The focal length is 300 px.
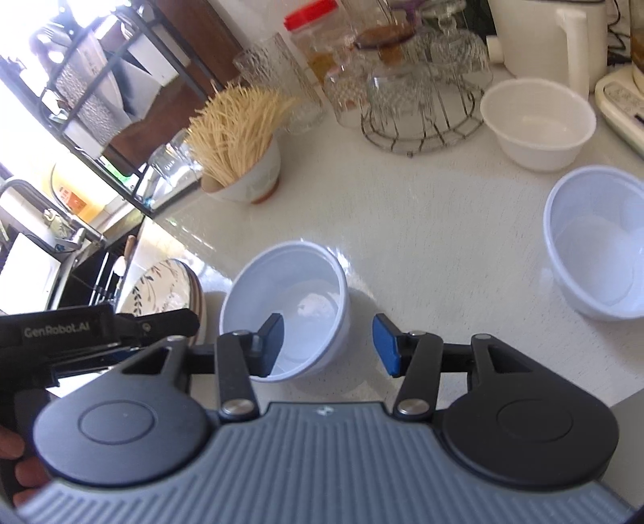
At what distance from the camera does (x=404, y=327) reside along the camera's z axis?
21.3cm

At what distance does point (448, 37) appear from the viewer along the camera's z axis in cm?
23.8

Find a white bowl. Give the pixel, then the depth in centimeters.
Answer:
[537,121], 23.4 centimeters

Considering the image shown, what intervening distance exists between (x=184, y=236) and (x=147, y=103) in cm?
23.8

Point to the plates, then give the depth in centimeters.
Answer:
(169, 290), 33.4 centimeters

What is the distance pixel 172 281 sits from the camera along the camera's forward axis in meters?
0.335

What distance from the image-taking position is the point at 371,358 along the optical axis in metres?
0.212

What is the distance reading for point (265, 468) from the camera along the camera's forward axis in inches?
1.51

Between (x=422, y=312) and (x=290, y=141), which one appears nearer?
(x=422, y=312)

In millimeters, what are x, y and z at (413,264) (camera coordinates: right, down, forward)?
(73, 14, 238)

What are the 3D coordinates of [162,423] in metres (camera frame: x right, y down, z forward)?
(-0.032, 0.035, 0.045)

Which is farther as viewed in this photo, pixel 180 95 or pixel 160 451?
pixel 180 95

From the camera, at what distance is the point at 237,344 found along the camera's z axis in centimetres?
8.5

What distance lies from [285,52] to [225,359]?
411 mm

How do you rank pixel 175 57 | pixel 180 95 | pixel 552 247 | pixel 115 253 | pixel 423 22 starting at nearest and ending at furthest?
pixel 552 247
pixel 423 22
pixel 175 57
pixel 180 95
pixel 115 253

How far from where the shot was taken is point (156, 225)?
532 millimetres

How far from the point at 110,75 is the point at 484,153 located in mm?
527

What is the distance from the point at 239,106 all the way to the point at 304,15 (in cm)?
17.5

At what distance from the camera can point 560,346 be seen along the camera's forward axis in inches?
5.78
